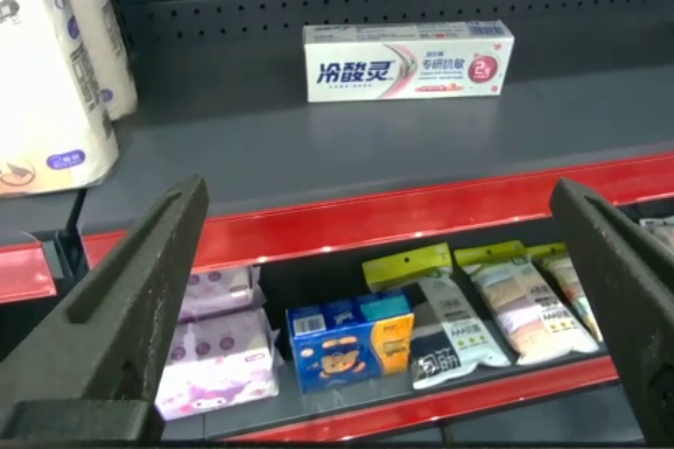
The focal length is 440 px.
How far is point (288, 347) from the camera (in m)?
0.70
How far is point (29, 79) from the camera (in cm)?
29.4
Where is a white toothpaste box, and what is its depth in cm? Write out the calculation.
Position in the image: (409, 62)
Edge pixels: (306, 64), (509, 59)
Apparent span = √((509 − 306)² + (64 − 59)²) = 203 px
Real span ≈ 19.3 cm
Distance from the camera = focal length × real span / apparent span = 440 × 19.3 / 203 = 41.8 cm
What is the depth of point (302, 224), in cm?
33.7
